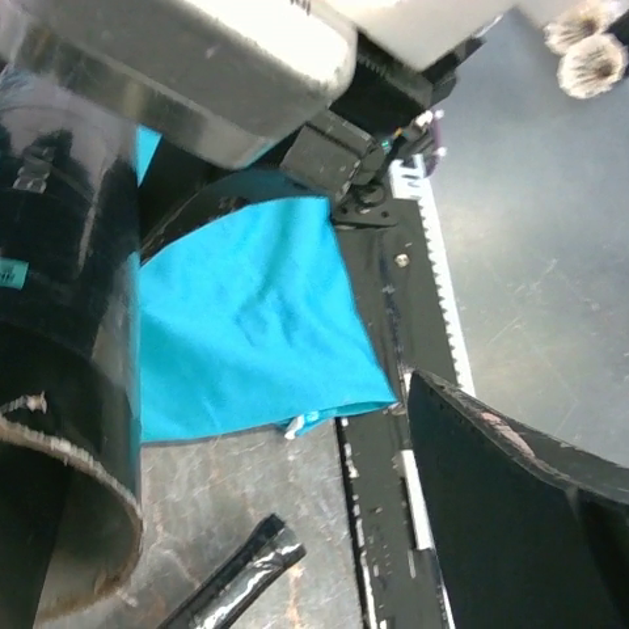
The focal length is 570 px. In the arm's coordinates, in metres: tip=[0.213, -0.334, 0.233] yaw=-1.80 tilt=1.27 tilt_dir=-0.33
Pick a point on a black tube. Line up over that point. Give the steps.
Black tube: at (270, 551)
Where the gripper would land: (129, 472)
Offset right in the image ≈ 0.073 m
Offset up in the image ≈ -0.045 m
Image right, in the arm's axes = (cos(yaw), sin(yaw)) = (cos(-1.80), sin(-1.80)) = (-0.227, -0.974)
Image up, in the arm's axes = (-sin(yaw), cos(yaw)) = (0.974, -0.227)
Move = offset right × image right + offset up × image up = 0.073 × (-0.227, -0.974) + (-0.045) × (0.974, -0.227) = (-0.060, -0.061) m
Target = tip + move = (0.213, -0.334) + (-0.060, -0.061) = (0.153, -0.395) m
Length of the move = √((-0.060)² + (-0.061)²) = 0.086 m
Already lined up (within 0.02 m)? 0.086 ≥ 0.02, so no
